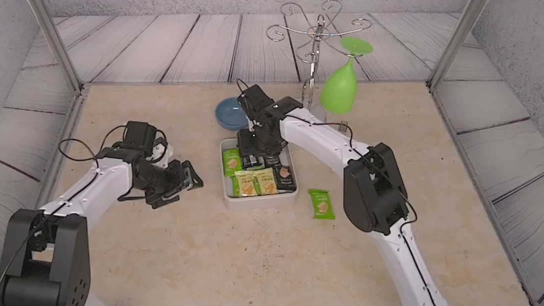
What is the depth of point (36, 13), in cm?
103.7
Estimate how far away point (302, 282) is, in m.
0.839
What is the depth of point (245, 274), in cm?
85.1
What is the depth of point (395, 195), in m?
0.630
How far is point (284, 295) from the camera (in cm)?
82.7
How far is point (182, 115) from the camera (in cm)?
116.6
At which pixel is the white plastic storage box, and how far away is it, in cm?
(288, 200), 95.5 cm
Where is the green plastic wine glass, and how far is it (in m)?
(339, 96), 0.905 m
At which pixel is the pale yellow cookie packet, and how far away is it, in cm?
(264, 180), 97.1 cm
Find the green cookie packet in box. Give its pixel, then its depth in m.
(232, 159), 1.011 m
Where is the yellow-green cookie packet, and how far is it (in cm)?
(247, 187), 95.9 cm
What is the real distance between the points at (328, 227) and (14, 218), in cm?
69.3
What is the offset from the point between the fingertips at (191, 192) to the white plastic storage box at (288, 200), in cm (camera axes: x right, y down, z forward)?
23.8, 3.3, 6.1
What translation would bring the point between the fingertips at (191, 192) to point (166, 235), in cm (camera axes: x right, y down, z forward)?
-6.3, 10.9, 2.1
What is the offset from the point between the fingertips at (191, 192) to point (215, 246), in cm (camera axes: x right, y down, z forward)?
5.7, 12.8, -0.1
